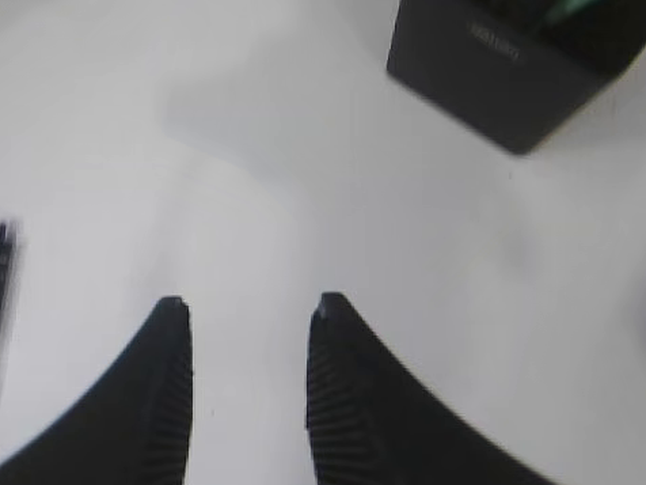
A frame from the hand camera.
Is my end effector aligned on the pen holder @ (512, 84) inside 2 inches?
No
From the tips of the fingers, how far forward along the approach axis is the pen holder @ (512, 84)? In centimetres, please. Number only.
12.7
